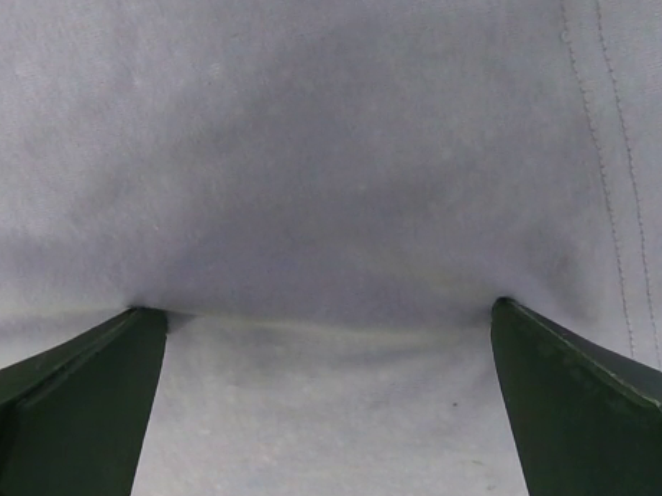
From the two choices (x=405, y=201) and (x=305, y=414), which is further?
(x=305, y=414)

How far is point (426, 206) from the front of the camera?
13.3 centimetres

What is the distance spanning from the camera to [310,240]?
0.137m

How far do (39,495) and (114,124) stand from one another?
76mm

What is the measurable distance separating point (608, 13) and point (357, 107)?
0.055m

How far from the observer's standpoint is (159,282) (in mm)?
142

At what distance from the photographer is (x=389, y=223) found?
0.135 metres

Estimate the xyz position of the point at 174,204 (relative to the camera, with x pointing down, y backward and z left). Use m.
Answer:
(-0.010, -0.133, 0.037)

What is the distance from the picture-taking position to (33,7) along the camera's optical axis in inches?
4.53

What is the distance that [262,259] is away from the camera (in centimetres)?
13.9

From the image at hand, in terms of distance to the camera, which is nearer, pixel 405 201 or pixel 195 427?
pixel 405 201

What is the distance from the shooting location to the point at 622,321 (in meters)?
0.150

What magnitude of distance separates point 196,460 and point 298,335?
58 mm

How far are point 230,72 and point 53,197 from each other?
0.169 feet

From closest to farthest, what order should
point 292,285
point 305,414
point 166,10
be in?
point 166,10 < point 292,285 < point 305,414

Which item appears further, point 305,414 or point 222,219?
point 305,414

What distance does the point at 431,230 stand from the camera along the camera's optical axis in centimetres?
13.5

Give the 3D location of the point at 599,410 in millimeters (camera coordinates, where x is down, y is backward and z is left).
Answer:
(26, -90, -43)

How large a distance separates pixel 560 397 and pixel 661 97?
0.233 ft

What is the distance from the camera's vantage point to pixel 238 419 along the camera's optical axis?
16.5 cm

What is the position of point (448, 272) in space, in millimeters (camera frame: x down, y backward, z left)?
(6, -141, -29)

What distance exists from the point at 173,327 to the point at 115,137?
0.170 feet

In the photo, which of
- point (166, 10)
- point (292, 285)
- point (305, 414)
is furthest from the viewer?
point (305, 414)
